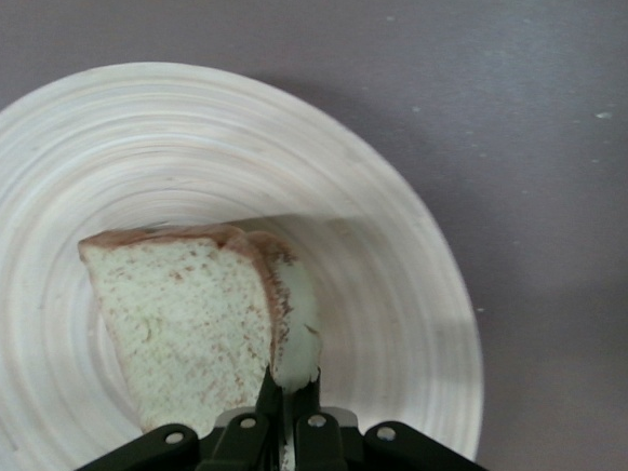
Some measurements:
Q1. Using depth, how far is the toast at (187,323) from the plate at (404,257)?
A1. 10.0 cm

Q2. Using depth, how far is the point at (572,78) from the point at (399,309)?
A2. 13.5 cm

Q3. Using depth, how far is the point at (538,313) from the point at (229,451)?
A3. 17.6 cm

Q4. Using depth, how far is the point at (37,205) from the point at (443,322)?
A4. 22.0 cm

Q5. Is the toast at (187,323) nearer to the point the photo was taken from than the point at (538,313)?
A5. yes

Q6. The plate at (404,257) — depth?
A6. 18.7 cm

